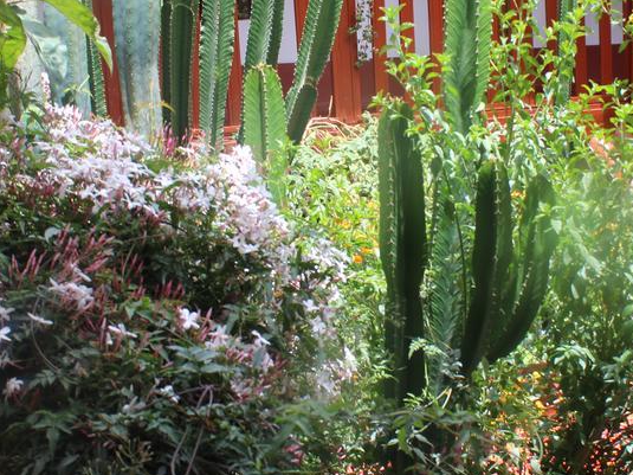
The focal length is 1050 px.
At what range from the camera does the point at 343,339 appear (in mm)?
2610

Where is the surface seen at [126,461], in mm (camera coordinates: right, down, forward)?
(-366, 429, 2042)

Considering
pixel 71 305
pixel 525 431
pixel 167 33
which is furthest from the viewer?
pixel 167 33

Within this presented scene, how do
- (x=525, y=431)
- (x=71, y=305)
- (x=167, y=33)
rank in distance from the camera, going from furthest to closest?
(x=167, y=33) → (x=525, y=431) → (x=71, y=305)

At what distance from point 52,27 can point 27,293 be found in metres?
1.80

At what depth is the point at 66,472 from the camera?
6.55ft

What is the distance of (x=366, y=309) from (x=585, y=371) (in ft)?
1.99

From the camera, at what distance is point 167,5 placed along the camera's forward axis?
440 cm

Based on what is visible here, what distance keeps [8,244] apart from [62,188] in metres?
0.18

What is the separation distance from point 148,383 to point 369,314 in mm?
917

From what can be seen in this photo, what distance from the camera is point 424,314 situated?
285cm

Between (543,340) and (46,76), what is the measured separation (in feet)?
5.67

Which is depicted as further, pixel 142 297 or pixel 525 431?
pixel 525 431

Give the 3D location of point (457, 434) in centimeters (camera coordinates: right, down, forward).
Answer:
(32, 45, 242)

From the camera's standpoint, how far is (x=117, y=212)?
2.32 meters

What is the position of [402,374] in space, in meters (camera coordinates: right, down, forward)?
(0.23, 0.36, 2.79)

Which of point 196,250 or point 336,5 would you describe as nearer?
point 196,250

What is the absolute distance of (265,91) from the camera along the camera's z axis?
3.48 m

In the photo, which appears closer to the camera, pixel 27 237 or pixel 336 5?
pixel 27 237

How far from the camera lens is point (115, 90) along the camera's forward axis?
5.72 m

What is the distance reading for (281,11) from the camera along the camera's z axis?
15.1ft

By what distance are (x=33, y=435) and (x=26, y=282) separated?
0.30m

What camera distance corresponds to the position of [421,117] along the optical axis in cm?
301
